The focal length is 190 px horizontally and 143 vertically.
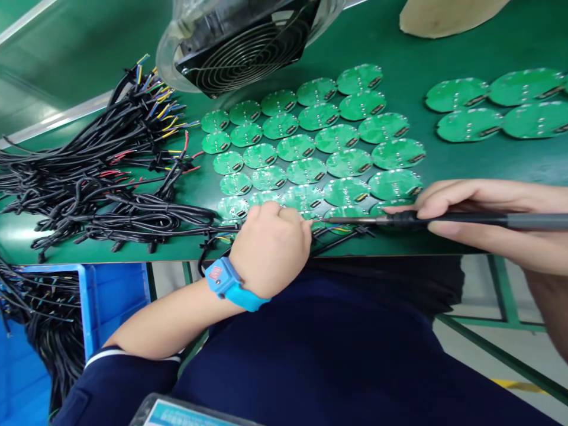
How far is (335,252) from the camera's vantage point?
0.808 feet

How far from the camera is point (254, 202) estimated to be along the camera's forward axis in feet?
0.817

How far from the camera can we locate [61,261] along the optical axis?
0.258 metres

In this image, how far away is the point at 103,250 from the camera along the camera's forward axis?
0.253m

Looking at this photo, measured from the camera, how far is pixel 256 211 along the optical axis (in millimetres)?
200

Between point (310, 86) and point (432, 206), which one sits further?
point (310, 86)

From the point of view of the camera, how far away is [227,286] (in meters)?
0.145

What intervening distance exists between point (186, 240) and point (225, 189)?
4.63 inches

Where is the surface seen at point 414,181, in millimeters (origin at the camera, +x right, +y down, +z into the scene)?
(126, -43, 251)

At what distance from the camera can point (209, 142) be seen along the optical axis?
0.847 feet

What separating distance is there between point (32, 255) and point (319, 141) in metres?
0.571

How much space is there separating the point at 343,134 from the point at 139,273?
56.3 centimetres

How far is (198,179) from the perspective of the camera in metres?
0.258

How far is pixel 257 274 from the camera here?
0.512 feet

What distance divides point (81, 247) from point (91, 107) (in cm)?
37.2

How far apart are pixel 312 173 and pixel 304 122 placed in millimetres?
87

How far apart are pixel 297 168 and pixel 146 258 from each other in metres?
0.289

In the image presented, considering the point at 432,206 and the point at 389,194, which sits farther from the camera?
the point at 389,194

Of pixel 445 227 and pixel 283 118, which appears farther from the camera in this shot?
pixel 283 118

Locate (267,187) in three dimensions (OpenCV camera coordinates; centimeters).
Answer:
(-2.2, -4.5, 25.0)

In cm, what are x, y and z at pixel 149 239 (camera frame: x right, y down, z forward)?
(-17.1, 4.7, 20.5)
